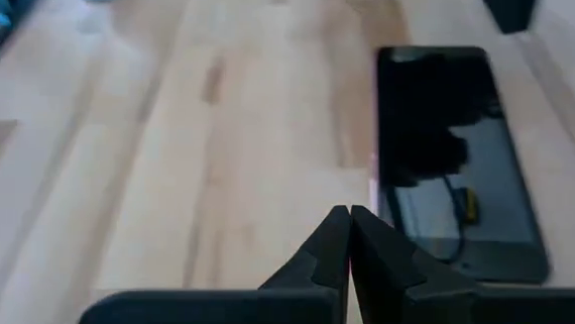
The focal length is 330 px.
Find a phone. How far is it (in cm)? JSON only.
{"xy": [450, 196], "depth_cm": 16.1}
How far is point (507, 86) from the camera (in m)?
0.200
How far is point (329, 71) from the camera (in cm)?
22.0
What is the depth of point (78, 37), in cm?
26.2
